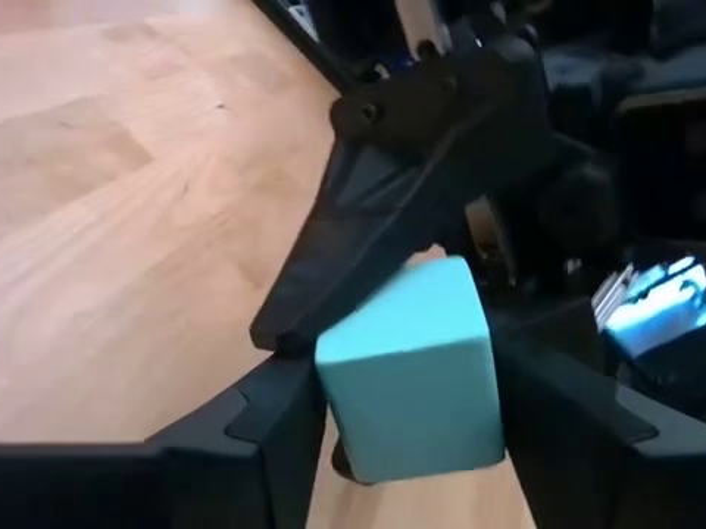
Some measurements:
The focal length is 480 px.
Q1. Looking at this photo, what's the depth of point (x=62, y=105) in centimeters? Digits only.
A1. 25.0

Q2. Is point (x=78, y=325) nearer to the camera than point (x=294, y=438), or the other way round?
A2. point (x=294, y=438)

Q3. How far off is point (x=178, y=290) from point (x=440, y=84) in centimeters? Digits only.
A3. 17.3

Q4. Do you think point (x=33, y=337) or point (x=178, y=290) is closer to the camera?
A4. point (x=33, y=337)

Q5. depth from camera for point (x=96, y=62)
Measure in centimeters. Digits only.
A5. 28.5

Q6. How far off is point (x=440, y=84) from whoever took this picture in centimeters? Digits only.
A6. 11.1

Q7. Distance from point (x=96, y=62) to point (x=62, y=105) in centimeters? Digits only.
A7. 5.1

